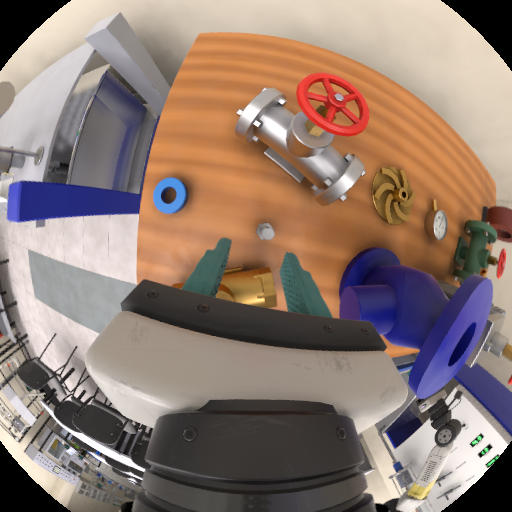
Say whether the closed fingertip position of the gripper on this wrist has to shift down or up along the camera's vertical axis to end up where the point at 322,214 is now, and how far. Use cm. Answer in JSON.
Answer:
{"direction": "up", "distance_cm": 6.4}

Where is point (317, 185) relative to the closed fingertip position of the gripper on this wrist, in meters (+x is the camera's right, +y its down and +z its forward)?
(0.078, -0.091, 0.037)

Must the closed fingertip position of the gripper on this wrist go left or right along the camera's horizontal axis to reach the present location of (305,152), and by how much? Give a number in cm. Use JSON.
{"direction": "right", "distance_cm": 5.3}

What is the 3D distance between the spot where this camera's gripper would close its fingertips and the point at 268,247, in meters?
0.10

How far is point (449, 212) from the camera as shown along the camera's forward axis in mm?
283

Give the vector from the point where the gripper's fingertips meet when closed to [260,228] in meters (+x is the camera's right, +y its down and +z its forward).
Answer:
(0.006, -0.039, 0.080)

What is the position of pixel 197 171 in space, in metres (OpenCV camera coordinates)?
(-0.087, -0.126, 0.256)

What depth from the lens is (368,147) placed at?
25.4 cm

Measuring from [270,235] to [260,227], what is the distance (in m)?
0.05

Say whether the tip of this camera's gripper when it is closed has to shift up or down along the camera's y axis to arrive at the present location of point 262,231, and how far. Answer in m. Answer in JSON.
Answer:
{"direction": "up", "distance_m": 0.030}

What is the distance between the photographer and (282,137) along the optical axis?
190 mm

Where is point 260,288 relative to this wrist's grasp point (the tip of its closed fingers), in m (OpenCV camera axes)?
(0.005, 0.040, 0.051)

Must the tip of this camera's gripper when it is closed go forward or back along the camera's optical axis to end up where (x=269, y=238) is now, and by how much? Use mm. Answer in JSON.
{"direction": "forward", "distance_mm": 40}

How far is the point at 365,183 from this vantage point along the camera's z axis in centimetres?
26.8

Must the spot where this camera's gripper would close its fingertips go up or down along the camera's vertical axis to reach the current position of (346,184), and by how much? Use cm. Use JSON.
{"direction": "up", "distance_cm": 8.1}

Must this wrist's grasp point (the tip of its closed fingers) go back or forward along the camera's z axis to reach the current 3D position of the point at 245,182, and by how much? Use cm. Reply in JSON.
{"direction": "forward", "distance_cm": 7.7}

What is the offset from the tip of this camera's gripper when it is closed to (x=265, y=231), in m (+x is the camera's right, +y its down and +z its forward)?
(0.011, -0.029, 0.038)

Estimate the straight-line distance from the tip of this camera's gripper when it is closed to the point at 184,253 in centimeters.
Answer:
14.6
